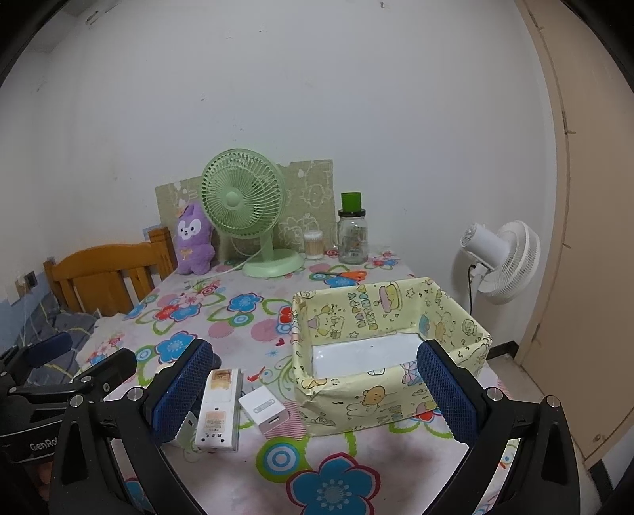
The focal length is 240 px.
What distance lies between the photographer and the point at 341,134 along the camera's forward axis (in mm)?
641

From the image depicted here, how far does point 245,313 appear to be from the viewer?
0.466 m

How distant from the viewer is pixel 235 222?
1.737 ft

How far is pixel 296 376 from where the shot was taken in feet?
0.613

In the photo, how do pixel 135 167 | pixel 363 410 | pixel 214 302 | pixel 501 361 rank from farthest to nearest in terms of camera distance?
pixel 501 361
pixel 135 167
pixel 214 302
pixel 363 410

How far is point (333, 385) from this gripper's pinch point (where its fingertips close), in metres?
0.069

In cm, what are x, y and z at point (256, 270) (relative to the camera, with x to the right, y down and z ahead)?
(-15.2, -0.1, 62.7)

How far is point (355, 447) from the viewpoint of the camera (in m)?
0.202

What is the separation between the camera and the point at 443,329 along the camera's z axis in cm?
27.3

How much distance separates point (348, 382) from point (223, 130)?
74.7cm

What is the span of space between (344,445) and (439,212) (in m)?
0.764

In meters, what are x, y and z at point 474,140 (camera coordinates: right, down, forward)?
(0.564, -0.465, 0.635)

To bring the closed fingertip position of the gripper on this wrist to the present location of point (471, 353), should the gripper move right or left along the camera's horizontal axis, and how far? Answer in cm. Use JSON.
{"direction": "right", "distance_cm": 14.5}

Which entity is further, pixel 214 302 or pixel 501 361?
pixel 501 361

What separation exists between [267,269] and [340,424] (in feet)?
1.550

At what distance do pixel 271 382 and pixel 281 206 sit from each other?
1.207ft

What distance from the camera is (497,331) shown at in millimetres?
999

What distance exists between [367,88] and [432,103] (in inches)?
8.78

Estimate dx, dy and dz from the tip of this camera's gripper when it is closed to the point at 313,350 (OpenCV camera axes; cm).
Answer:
(-0.4, 7.6, 20.5)

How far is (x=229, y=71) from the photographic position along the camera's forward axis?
1.757 ft

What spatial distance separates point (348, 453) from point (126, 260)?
93.8 centimetres

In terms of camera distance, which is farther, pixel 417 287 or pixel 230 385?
pixel 417 287

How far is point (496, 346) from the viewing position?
3.431 ft

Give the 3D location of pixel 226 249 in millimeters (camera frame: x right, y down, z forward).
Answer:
(-290, -71, 766)

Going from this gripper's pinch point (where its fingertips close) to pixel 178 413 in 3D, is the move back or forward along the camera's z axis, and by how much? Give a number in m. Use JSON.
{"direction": "back", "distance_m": 0.061}

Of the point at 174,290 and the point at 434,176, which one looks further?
the point at 434,176

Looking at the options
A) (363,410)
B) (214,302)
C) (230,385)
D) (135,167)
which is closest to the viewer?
(363,410)
